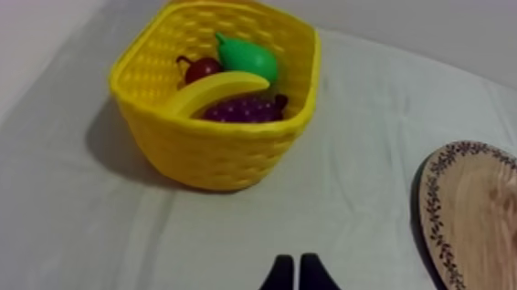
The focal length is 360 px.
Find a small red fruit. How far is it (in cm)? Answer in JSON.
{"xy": [202, 67], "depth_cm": 42.0}
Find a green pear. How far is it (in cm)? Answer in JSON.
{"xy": [246, 56], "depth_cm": 40.4}
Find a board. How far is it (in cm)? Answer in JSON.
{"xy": [502, 238], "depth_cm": 38.7}
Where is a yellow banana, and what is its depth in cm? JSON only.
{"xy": [211, 90], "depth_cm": 37.9}
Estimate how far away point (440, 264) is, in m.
0.341
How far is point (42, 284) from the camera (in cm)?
27.2
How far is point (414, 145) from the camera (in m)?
0.466
